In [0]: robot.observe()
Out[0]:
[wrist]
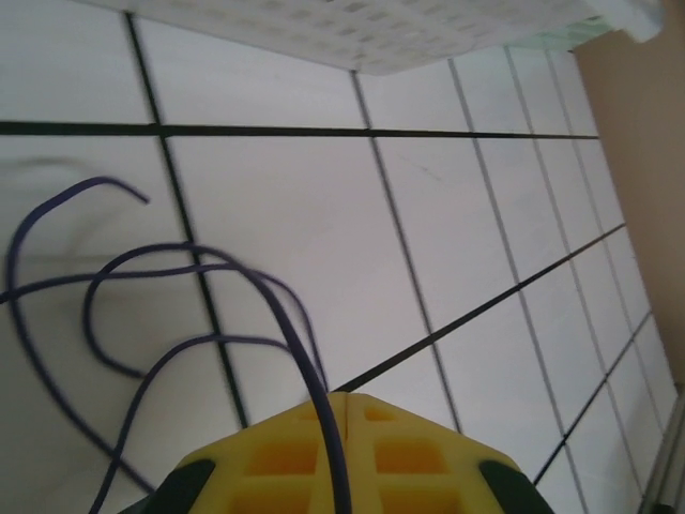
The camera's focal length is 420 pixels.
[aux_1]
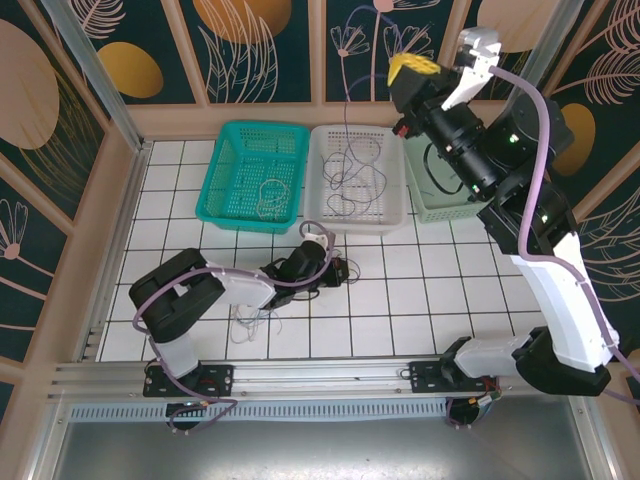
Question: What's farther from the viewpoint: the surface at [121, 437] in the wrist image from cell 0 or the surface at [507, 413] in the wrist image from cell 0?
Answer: surface at [507, 413] in the wrist image from cell 0

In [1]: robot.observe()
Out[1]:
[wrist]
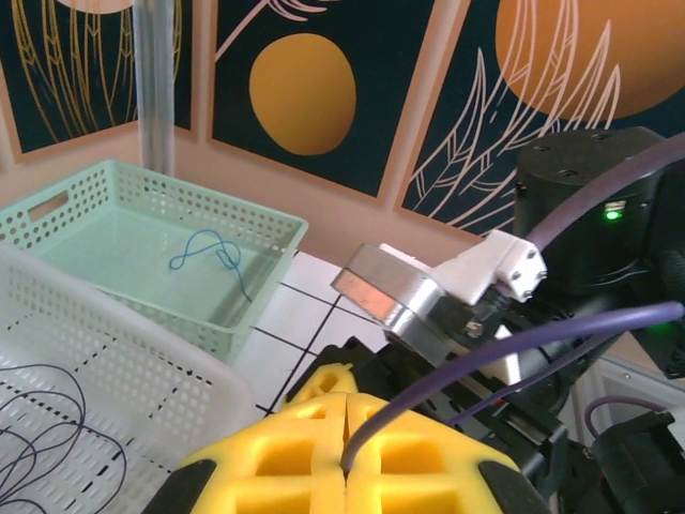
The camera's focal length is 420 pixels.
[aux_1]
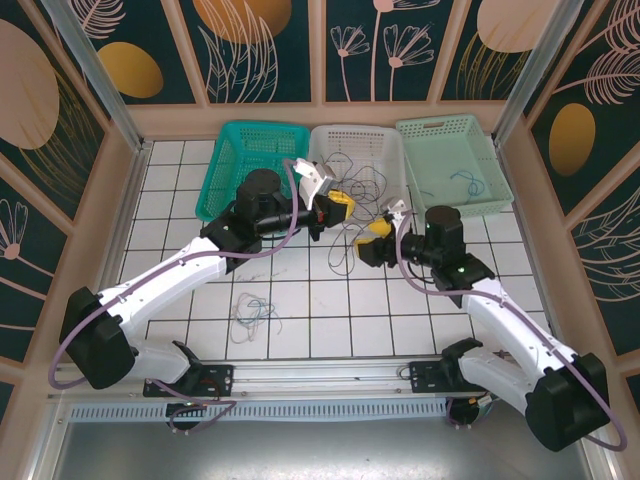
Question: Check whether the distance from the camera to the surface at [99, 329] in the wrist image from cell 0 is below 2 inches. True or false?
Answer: false

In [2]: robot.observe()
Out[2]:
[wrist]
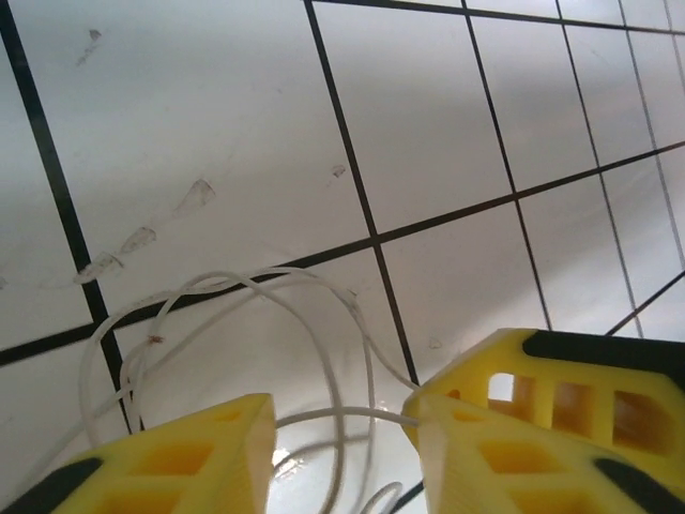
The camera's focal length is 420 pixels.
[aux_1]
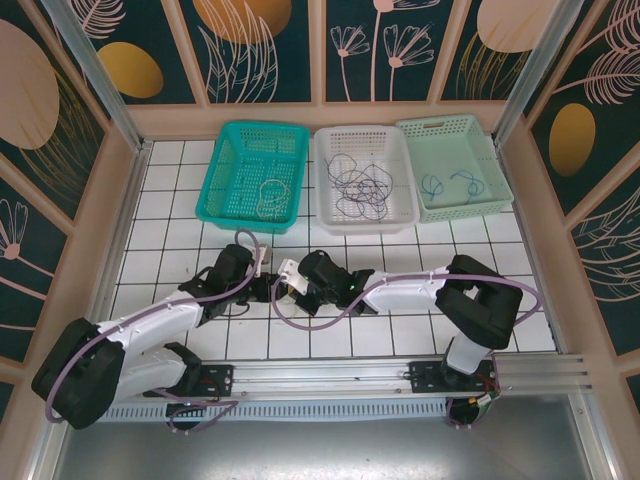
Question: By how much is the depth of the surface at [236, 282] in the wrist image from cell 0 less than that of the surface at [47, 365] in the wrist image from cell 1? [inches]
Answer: 11.4

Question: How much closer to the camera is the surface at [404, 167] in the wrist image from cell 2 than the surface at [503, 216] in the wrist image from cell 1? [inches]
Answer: 17.3

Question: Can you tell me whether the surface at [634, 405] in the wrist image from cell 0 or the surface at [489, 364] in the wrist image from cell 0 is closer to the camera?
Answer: surface at [489, 364] in the wrist image from cell 0

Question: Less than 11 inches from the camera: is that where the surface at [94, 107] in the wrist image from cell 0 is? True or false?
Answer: true

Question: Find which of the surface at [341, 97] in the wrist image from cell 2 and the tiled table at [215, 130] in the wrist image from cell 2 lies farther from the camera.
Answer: surface at [341, 97] in the wrist image from cell 2

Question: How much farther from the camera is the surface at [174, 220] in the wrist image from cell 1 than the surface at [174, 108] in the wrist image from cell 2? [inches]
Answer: 21.3

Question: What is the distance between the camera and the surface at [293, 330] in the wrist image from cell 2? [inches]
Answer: 5.8

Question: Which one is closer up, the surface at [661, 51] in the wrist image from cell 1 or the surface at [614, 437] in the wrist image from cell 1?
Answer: surface at [614, 437] in the wrist image from cell 1

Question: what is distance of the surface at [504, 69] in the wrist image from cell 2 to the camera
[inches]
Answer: 9.2

